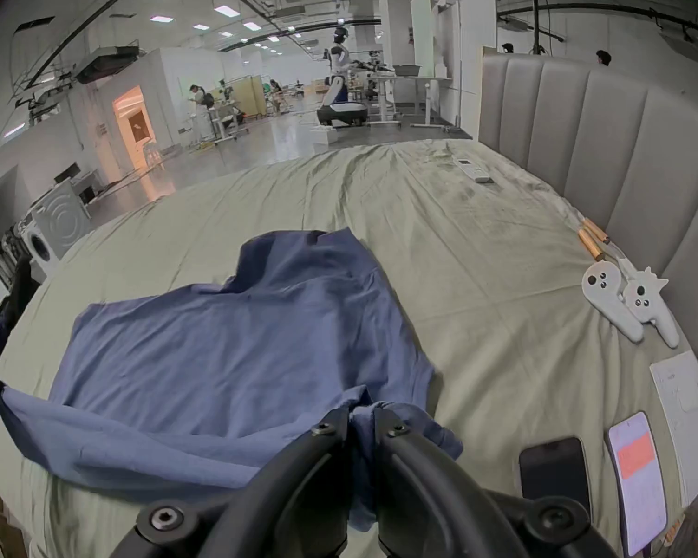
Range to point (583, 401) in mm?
184

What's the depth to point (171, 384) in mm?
268

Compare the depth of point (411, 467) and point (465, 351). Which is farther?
point (465, 351)

